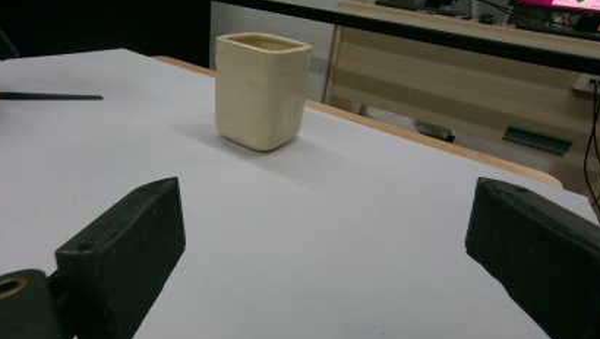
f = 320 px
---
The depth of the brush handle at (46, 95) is 0.393 m.
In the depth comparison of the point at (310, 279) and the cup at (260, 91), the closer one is the point at (310, 279).
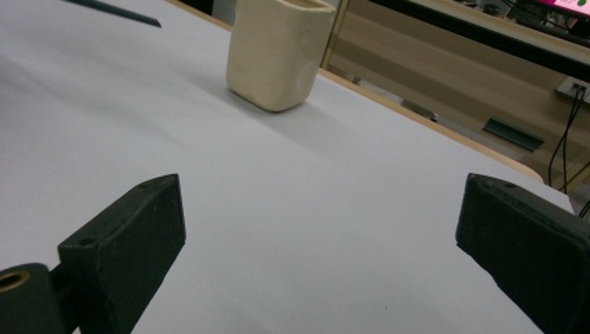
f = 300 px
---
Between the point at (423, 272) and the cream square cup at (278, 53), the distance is 0.216 m.
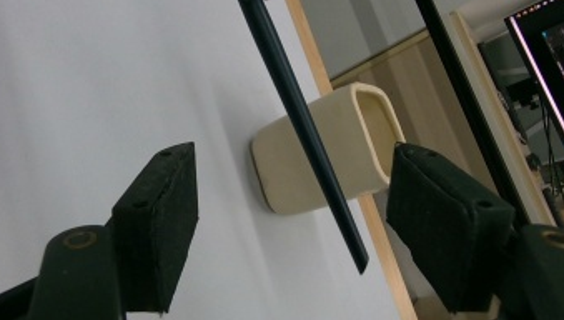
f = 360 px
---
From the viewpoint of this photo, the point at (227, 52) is 0.346 m away.
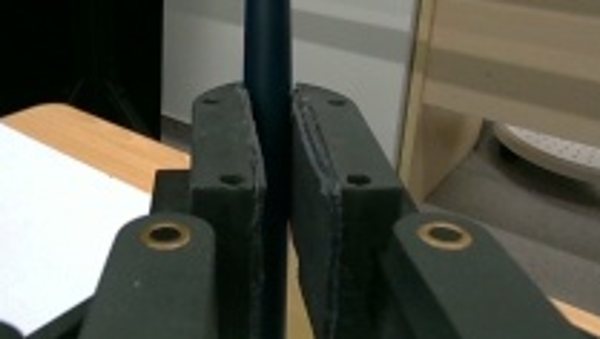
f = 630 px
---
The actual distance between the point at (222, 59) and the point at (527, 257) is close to 0.884 m.
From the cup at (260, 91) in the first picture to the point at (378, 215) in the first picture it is 0.156 m.
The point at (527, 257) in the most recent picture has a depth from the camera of 1.495 m.
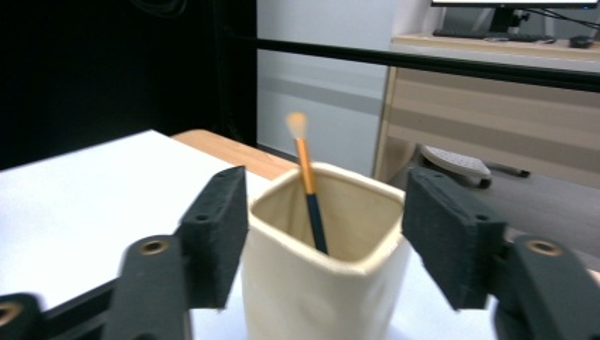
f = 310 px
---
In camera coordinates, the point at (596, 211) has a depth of 1.429 m.
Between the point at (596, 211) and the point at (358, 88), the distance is 1.258 m.
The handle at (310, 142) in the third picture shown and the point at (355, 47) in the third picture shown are 1.450 m apart.
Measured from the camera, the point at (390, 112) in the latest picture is 1.343 m away.
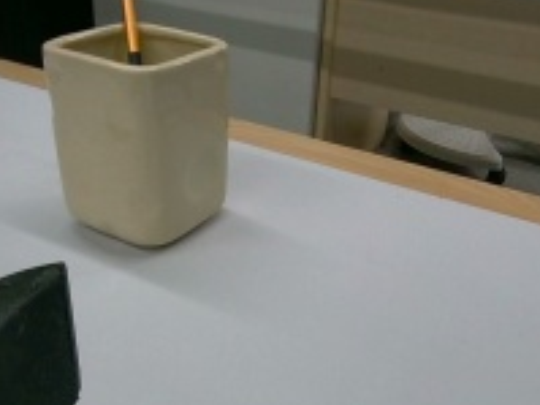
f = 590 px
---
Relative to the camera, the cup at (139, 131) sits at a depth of 0.301 m.
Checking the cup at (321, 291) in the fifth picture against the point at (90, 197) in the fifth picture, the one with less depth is the cup at (321, 291) in the fifth picture.
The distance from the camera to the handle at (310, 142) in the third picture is 0.126 m.
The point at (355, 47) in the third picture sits 1.473 m from the camera.
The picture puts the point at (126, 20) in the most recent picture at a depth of 0.363 m.
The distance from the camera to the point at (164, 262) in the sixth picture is 0.335 m.
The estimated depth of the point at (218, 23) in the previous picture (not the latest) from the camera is 1.297 m.
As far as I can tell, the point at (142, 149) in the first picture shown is 0.317 m from the camera.
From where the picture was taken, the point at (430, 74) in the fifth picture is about 1.176 m away.
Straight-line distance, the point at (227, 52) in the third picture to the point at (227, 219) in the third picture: 0.166 m.
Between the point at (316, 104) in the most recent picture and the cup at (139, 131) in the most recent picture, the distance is 1.315 m.
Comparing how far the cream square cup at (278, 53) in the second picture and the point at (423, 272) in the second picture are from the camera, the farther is the cream square cup at (278, 53) in the second picture.
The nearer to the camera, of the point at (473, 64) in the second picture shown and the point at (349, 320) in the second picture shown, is the point at (349, 320) in the second picture shown.
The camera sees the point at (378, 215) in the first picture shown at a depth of 0.273 m.
